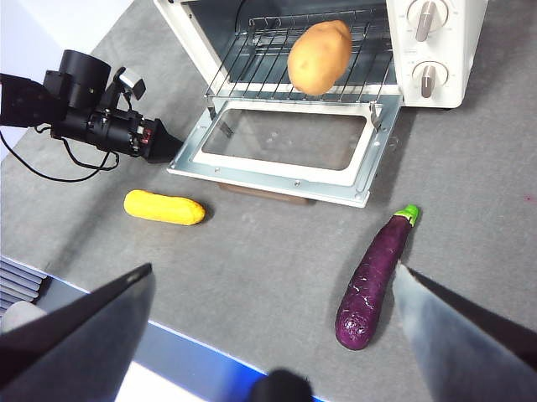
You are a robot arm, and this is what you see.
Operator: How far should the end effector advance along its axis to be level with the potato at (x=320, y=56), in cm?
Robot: 34.4 cm.
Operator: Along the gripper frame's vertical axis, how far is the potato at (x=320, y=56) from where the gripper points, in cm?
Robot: Up 6.9 cm.
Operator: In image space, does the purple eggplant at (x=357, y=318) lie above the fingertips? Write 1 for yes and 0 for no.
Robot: 0.
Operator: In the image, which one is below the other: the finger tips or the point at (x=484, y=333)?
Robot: The point at (x=484, y=333).
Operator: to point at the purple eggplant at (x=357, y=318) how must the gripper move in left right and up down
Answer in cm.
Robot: Right 7.6 cm; down 15.8 cm.
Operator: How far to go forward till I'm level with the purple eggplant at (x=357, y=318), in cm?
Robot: 17.2 cm.
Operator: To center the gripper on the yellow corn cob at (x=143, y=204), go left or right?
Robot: Left.
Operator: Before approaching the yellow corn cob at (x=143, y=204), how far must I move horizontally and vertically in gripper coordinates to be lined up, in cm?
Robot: Left 18.6 cm; down 12.8 cm.
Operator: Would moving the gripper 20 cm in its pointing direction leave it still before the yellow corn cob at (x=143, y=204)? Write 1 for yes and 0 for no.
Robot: 1
